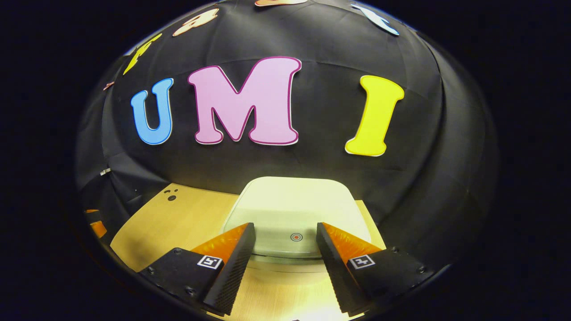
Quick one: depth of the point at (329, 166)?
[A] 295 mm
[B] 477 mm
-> B
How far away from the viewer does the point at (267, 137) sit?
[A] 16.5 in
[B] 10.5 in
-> A
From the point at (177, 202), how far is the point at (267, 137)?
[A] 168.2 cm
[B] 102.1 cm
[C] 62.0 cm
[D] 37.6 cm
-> C
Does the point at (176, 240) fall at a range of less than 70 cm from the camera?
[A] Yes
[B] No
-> A
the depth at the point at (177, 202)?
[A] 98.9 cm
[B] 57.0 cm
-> B
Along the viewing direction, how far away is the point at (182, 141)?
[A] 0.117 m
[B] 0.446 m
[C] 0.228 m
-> B
